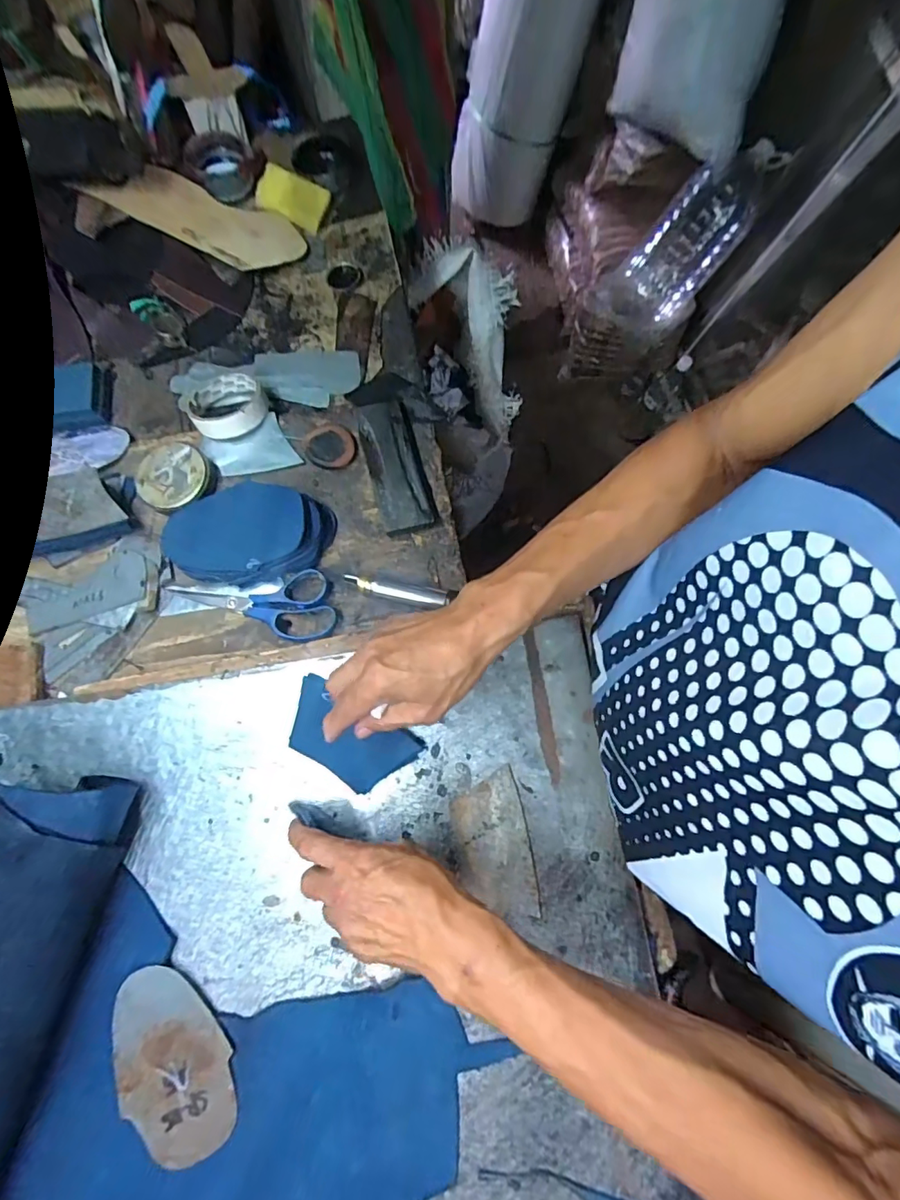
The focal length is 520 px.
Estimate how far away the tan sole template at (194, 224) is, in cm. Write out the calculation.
Endpoints: (90, 186), (286, 264)
Actual size: about 25.8 cm
Size in the image = sqrt((286 - 90)^2 + (264 - 186)^2) = 211 px
Depth = focal length * actual size / size in the image = 520 * 25.8 / 211 = 63.6 cm
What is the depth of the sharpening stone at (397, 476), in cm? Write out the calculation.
Endpoints: (377, 403), (414, 532)
Actual size: about 14.4 cm
Size in the image = sqrt((414 - 377)^2 + (532 - 403)^2) = 134 px
Depth = focal length * actual size / size in the image = 520 * 14.4 / 134 = 55.9 cm
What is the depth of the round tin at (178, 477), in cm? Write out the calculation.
Endpoints: (134, 477), (212, 477)
Actual size: about 8.3 cm
Size in the image = 212 - 134 = 78 px
Depth = focal length * actual size / size in the image = 520 * 8.3 / 78 = 55.3 cm
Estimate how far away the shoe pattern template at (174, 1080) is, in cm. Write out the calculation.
Endpoints: (159, 964), (182, 1170)
Actual size: about 16.3 cm
Size in the image = sqrt((182 - 159)^2 + (1170 - 964)^2) = 207 px
Depth = focal length * actual size / size in the image = 520 * 16.3 / 207 = 40.9 cm
